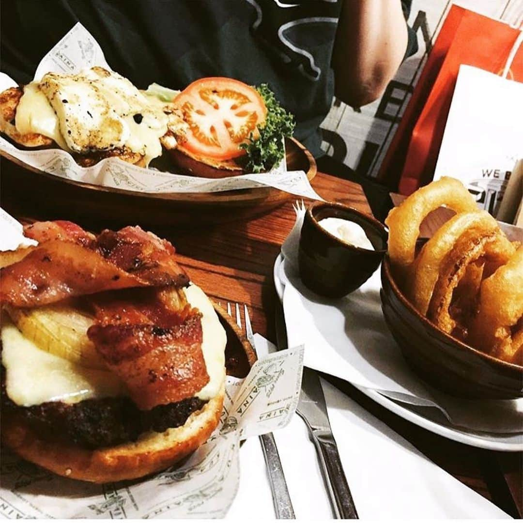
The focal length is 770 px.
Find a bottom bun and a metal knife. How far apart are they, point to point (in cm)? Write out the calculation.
Bottom bun: at (116, 455), depth ~ 37.1 cm
Metal knife: at (321, 433), depth ~ 45.6 cm
Difference across the image ~ 10.6 cm
Depth difference = 45.6 - 37.1 = 8.5 cm
Distance = sqrt(difference across the image**2 + depth difference**2) = sqrt(10.6**2 + 8.5**2) = 13.6 cm
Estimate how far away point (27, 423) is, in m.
0.356
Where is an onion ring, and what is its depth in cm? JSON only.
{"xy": [458, 270], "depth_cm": 48.9}
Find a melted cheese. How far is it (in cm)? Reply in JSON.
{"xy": [92, 113], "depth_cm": 59.3}
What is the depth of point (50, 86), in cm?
59.6
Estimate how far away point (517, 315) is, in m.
0.477
